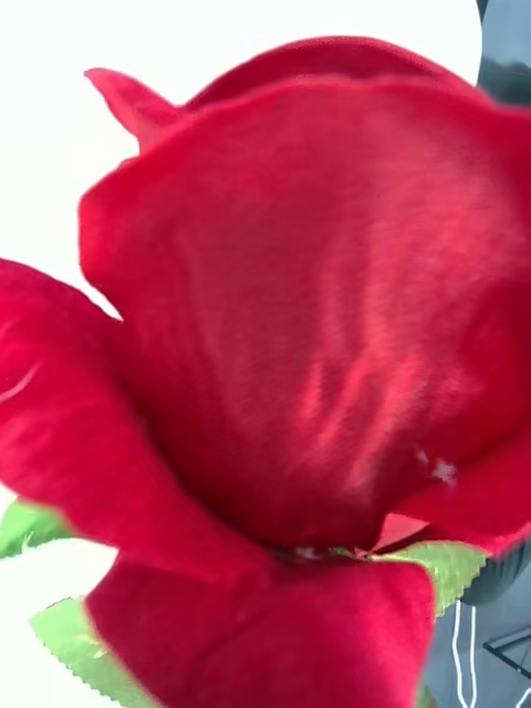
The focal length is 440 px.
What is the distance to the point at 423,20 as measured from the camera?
0.317 metres

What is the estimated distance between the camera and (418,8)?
1.027ft

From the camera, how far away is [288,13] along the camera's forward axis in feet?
0.834

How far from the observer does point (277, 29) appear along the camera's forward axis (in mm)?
251

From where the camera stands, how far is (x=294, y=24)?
0.258 metres

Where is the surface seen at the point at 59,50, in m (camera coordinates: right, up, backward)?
(-0.090, 0.137, -0.192)

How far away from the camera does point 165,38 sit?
0.217 m

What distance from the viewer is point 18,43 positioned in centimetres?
18.4

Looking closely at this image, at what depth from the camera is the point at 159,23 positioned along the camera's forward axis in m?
0.215

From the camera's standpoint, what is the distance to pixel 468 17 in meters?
0.345

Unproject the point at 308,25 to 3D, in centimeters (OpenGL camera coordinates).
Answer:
(2.9, 20.1, -26.2)
